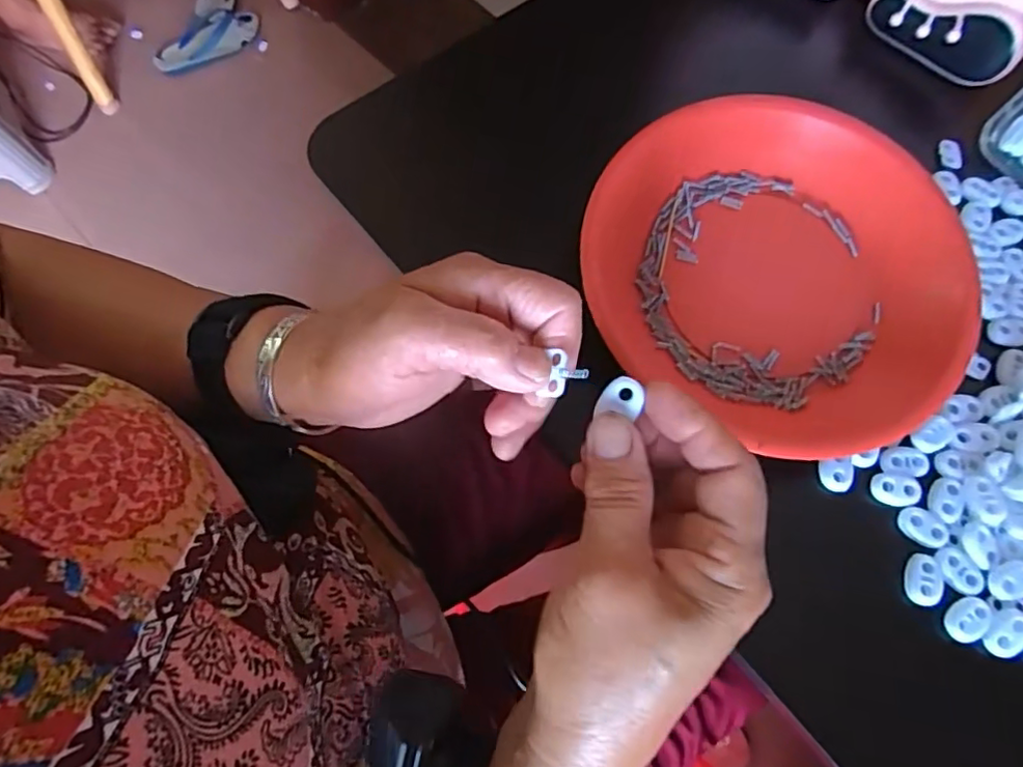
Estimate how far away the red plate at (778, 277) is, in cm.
32.2
